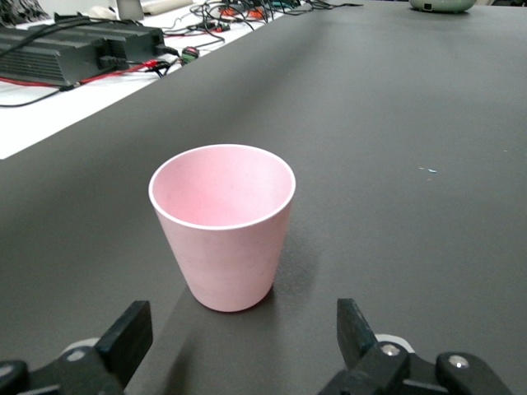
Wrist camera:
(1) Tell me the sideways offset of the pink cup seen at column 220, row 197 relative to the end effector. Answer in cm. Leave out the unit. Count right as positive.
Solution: -2.0
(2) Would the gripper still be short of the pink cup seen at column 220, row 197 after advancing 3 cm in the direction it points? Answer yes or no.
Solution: yes
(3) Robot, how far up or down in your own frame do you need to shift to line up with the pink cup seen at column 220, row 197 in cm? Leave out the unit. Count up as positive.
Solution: 6.0
